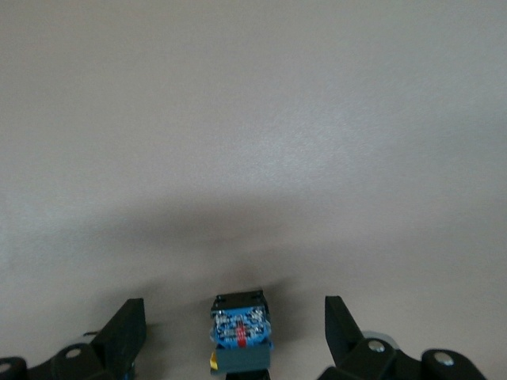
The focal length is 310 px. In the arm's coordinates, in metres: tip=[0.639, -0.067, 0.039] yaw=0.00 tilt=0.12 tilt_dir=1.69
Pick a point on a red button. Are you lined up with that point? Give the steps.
Red button: at (240, 332)
Where the gripper would land: (240, 278)
Error right in the image ~ 0.002 m
Error up in the image ~ -0.022 m
Image right, in the arm's axes = (cos(yaw), sin(yaw)) = (cos(0.00), sin(0.00)) = (1.000, 0.000)
Image up, in the arm's axes = (-sin(yaw), cos(yaw)) = (0.000, 1.000)
Move = error right * image right + error up * image up = 0.002 * (1.000, 0.000) + (-0.022) * (0.000, 1.000) = (0.002, -0.022) m
Goal = tip + move = (0.639, -0.067) + (0.002, -0.022) = (0.641, -0.089) m
Length of the move = sqrt(0.002**2 + (-0.022)**2) = 0.022 m
Lined up (within 0.02 m)? 0.022 >= 0.02, so no
